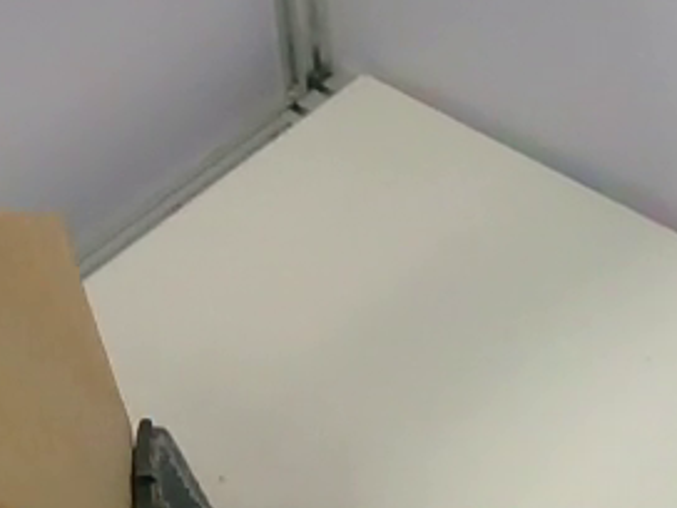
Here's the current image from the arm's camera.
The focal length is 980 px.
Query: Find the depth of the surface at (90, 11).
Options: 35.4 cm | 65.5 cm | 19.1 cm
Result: 65.5 cm
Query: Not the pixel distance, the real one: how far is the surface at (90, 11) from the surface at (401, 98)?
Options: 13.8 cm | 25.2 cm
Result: 25.2 cm
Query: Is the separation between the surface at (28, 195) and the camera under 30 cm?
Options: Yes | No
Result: No
